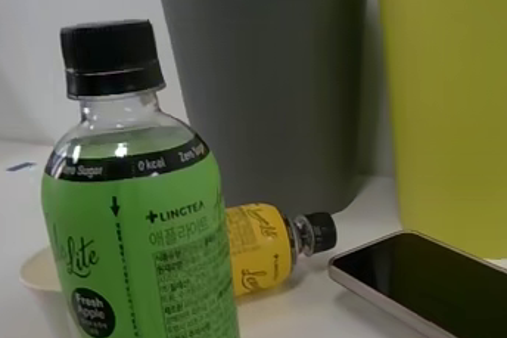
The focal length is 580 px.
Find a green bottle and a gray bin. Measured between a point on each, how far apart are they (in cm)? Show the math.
Green bottle: pixel (156, 332), depth: about 19.9 cm
Gray bin: pixel (266, 81), depth: about 49.1 cm
Difference across the image: about 15.5 cm
Depth difference = 49.1 - 19.9 = 29.2 cm
Straight-line distance = sqrt(difference across the image^2 + depth difference^2) = sqrt(15.5^2 + 29.2^2) = 33.1 cm
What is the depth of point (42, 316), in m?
0.432
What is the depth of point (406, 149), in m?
0.482
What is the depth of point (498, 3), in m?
0.380
